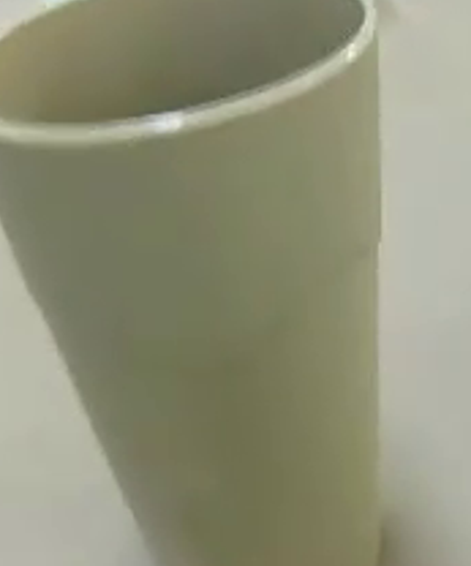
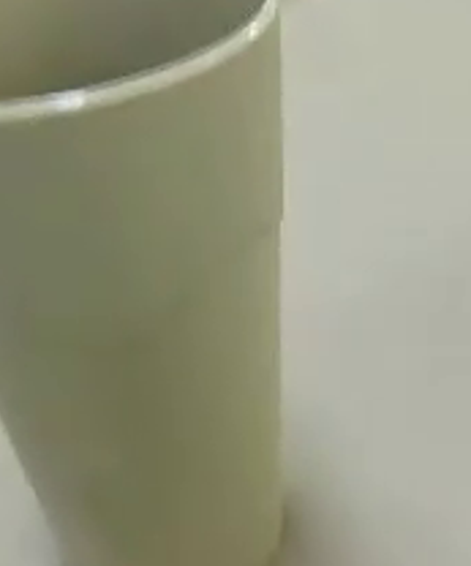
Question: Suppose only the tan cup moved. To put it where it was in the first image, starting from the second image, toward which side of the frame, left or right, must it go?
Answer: Right

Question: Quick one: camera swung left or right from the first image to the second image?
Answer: Right

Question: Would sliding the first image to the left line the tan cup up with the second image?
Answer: Yes

